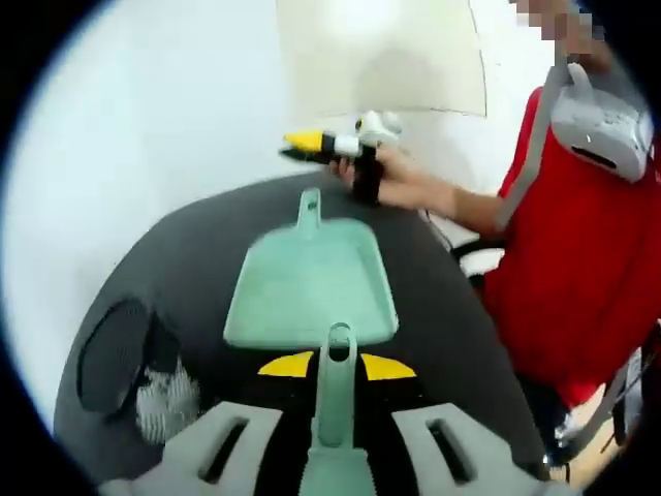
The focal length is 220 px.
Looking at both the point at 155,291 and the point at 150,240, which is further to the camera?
the point at 150,240

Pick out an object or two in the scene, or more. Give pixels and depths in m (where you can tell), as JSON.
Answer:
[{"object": "red shirt", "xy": [589, 269]}, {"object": "mint-green broom handle", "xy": [336, 413]}, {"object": "mint-green dustpan", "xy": [310, 284], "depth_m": 0.198}, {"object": "dark round table", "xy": [444, 331], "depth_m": 0.149}]

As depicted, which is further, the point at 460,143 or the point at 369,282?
the point at 460,143

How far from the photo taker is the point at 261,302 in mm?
188

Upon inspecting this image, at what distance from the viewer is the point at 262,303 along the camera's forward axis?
187 millimetres

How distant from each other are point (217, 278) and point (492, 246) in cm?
55.8

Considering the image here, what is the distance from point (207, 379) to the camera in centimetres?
13.5

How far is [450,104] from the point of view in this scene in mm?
474

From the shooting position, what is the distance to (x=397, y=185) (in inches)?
12.16

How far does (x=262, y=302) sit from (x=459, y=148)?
0.69 metres

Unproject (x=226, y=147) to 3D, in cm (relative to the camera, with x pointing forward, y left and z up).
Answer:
(49.9, 30.9, 29.7)

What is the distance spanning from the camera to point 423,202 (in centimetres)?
31.2

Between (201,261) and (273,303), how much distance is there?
181 millimetres

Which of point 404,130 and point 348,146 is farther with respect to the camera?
point 404,130

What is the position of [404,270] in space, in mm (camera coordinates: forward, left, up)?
(212, -67, -16)

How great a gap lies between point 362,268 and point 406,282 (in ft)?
0.15

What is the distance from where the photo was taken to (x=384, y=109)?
1.596 ft

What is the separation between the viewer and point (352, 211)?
13.08 inches
